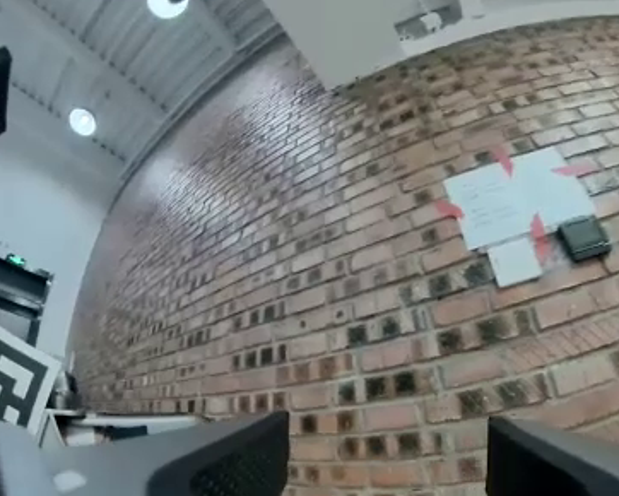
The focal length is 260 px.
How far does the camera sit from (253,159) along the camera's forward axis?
1278 millimetres

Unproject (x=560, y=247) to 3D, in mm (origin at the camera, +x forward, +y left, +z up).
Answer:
(350, -469, 21)

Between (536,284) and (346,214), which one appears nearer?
(536,284)

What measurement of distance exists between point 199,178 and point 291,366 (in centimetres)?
144.3

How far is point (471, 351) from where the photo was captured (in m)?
0.379

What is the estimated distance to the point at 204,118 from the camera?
2.606 meters

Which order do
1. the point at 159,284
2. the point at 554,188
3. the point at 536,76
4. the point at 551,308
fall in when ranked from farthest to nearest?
the point at 159,284 > the point at 536,76 > the point at 554,188 > the point at 551,308

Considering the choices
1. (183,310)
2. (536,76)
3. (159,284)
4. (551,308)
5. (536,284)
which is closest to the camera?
(551,308)

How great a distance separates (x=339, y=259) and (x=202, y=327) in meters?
0.597

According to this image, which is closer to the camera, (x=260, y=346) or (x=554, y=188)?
(x=554, y=188)

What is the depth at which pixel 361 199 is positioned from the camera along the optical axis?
2.360 ft

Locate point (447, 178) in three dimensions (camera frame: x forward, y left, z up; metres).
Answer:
(0.581, -0.330, 0.184)

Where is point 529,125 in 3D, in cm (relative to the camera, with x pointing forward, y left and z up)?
(50.3, -54.1, 35.3)

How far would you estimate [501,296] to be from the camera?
0.386 metres

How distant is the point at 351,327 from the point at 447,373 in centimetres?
23.5

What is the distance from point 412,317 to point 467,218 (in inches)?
10.01

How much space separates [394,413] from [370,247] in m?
0.385

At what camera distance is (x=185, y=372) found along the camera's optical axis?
2.951 feet

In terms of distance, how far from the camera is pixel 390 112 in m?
0.843

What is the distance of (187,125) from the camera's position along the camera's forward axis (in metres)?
3.072

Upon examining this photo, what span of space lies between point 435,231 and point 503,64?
28.59 inches

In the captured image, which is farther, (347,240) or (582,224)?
(347,240)

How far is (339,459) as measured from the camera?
1.424 ft
